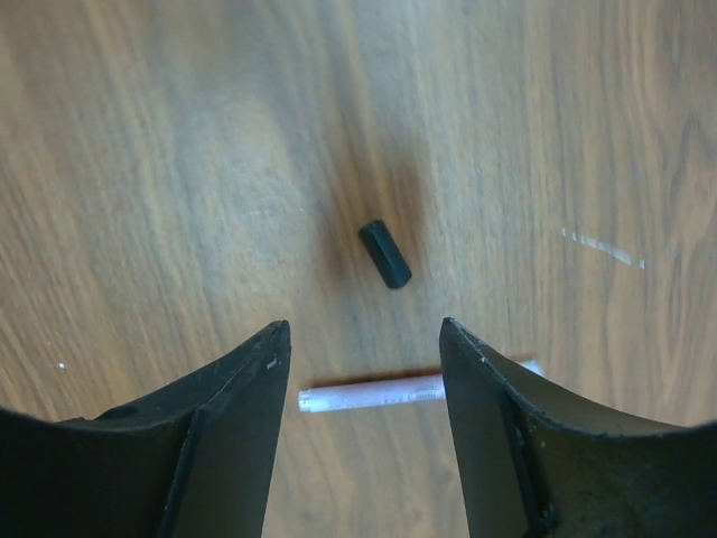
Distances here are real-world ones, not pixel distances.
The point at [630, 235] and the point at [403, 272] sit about 10.6 cm from each other.
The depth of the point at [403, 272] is 19.6 cm.
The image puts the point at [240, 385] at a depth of 9.3 cm.
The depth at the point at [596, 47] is 17.4 cm.
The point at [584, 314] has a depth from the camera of 21.4 cm.
